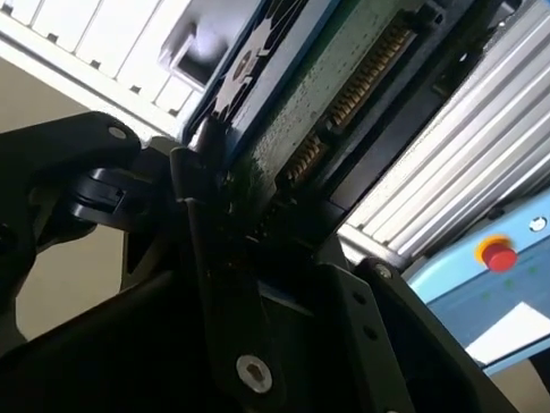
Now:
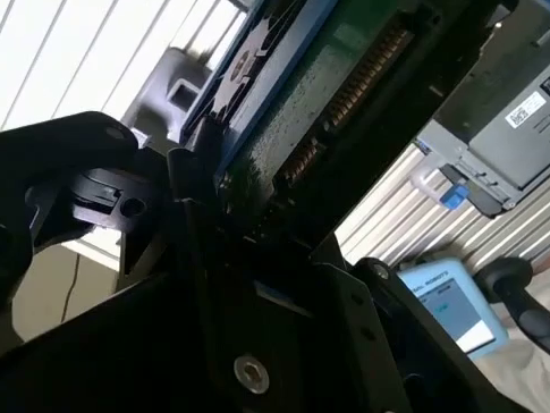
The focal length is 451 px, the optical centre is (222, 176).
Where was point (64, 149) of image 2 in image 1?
on the gripper
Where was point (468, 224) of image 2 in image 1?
out of view
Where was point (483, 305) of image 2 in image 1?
out of view
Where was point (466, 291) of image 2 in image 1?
out of view
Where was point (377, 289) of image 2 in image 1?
on the gripper
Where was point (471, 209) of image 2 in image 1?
out of view
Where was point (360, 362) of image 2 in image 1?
on the gripper
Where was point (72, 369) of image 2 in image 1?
on the gripper
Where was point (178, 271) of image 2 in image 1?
on the gripper
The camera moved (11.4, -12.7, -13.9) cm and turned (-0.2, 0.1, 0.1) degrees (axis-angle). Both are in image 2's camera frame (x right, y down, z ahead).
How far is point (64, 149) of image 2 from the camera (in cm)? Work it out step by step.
Same point in image 1: it moves with the camera, so can't triangulate
Estimated depth ≈ 9.7 cm
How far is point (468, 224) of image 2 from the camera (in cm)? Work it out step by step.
Same point in image 1: out of view, so can't triangulate
Estimated depth ≈ 56.1 cm
